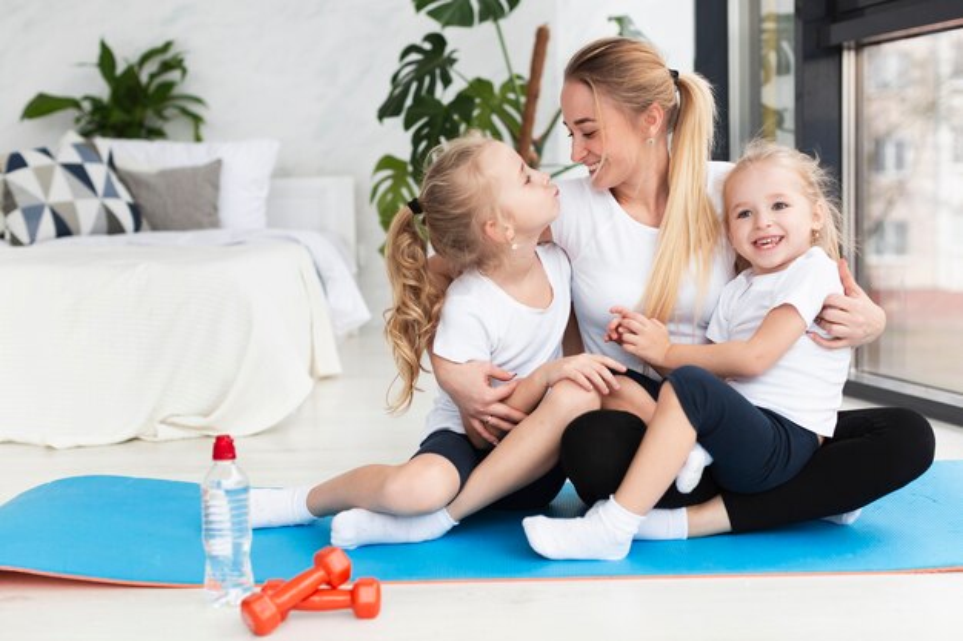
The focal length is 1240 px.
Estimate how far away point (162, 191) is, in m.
4.777
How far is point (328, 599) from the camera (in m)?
1.596
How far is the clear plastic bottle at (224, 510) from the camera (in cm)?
166.2
